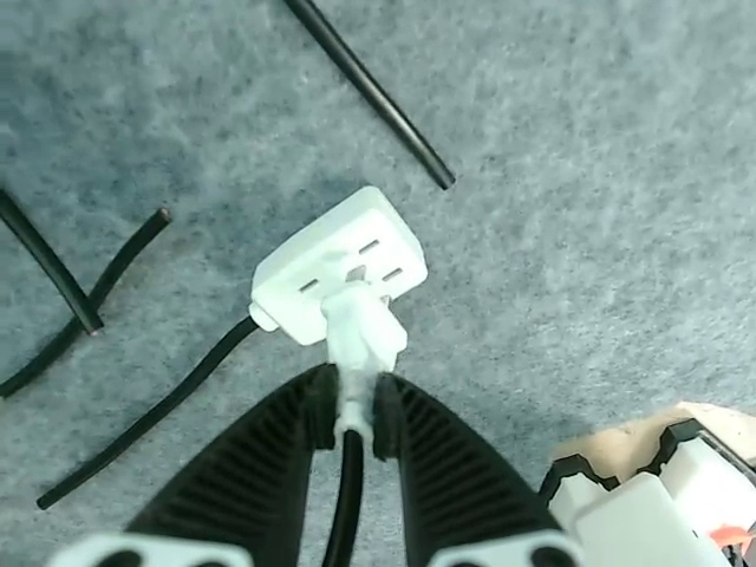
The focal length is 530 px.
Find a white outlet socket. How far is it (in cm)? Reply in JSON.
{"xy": [360, 241], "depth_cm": 14.8}
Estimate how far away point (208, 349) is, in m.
0.187
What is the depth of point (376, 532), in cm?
25.1
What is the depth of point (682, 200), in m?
0.175
